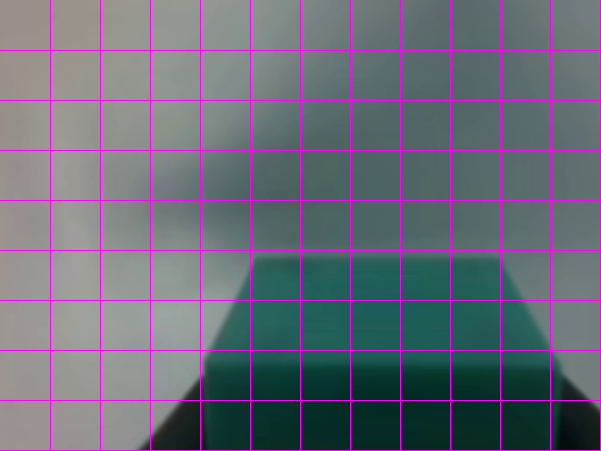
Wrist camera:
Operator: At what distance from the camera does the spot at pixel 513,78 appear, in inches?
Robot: 7.1
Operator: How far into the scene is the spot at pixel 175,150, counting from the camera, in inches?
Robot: 7.2
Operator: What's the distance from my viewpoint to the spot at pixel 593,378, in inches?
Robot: 7.6
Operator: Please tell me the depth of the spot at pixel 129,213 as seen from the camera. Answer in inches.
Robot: 7.4
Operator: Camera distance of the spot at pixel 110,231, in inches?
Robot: 7.4
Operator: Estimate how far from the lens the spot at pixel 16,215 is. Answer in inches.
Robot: 7.4
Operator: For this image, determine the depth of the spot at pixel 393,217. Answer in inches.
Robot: 7.4
